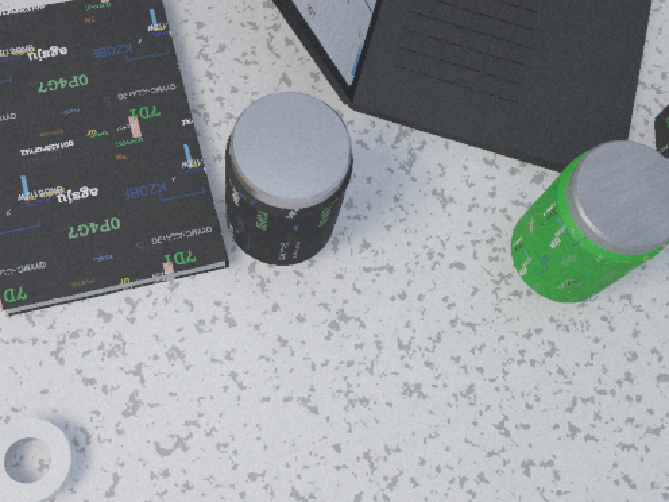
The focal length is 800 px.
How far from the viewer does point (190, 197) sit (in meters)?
0.63

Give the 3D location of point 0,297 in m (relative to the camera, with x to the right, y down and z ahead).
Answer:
(-0.245, 0.034, 0.581)

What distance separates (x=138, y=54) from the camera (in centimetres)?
66.3

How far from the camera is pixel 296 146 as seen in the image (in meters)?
0.53

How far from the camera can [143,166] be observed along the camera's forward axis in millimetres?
630

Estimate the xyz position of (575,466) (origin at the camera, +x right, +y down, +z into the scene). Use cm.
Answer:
(18.5, 16.6, 60.9)

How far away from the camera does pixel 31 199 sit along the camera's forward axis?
610 mm

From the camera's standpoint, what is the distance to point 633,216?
547 millimetres

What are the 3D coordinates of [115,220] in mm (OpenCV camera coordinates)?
(-168, -23, 612)

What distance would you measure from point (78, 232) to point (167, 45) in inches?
6.97

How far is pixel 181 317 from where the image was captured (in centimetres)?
61.1

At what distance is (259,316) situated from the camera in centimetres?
61.9

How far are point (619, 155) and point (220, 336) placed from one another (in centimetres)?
31.6

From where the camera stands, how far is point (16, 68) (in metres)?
0.65
